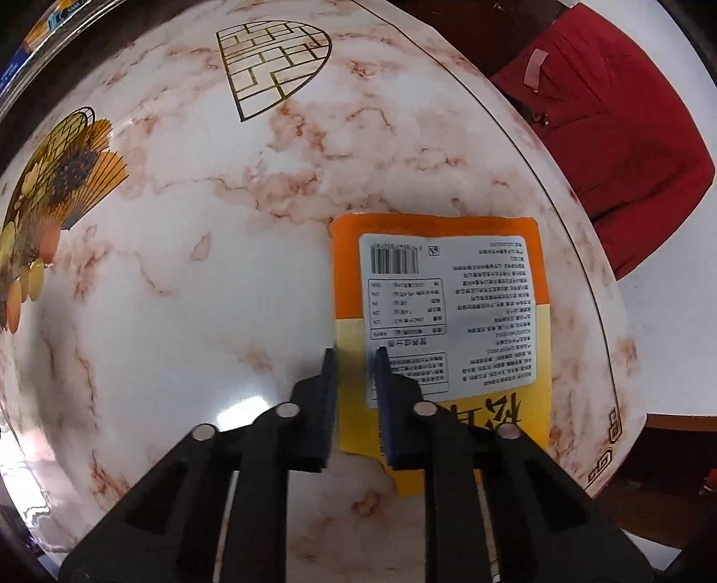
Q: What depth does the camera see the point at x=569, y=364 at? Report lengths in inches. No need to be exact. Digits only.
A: 5
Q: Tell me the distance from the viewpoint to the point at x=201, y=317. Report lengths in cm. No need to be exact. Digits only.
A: 13
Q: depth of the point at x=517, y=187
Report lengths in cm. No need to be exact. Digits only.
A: 15
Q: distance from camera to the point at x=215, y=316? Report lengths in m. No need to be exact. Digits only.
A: 0.13
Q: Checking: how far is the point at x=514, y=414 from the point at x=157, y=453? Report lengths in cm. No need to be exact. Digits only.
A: 21
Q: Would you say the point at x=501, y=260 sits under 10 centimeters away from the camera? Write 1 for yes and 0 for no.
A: 0
